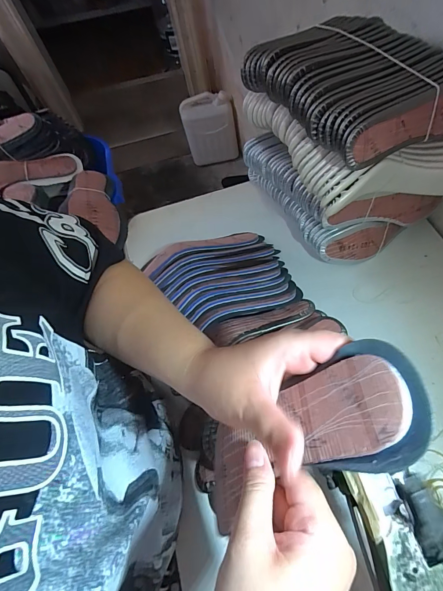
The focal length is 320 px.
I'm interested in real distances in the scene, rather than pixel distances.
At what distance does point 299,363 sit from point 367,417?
0.055 m

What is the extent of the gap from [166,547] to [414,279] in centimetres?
46.3

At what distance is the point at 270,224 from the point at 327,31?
0.935 ft

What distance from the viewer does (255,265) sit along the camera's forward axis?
49.2 cm

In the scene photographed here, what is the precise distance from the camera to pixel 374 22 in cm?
34.7

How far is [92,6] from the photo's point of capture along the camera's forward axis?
185.5 cm

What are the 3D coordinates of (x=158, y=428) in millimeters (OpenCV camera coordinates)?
(-59, 133, 348)

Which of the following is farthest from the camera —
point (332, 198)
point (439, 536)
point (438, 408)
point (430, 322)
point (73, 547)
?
point (430, 322)

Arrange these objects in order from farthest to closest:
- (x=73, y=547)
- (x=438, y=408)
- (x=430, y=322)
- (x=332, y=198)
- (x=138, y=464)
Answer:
(x=430, y=322)
(x=438, y=408)
(x=332, y=198)
(x=138, y=464)
(x=73, y=547)

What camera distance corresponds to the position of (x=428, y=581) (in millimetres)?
193

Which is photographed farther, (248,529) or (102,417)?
(102,417)

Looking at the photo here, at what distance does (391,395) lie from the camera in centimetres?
16.8

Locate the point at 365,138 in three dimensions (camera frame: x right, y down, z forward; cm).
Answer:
(14.3, -15.6, 29.0)

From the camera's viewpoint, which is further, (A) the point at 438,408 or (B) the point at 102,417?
(A) the point at 438,408

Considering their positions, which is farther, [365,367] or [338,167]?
[338,167]

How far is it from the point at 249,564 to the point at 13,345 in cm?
18.0

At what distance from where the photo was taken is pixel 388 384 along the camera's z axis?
0.171 meters

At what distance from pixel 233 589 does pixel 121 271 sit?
0.280 metres

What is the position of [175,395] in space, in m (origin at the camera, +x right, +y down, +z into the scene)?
(-0.055, 0.127, 0.443)

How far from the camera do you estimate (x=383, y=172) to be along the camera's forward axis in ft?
1.130

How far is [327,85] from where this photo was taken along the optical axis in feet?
1.016

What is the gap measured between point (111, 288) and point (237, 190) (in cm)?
37.8

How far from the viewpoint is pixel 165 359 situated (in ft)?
0.897
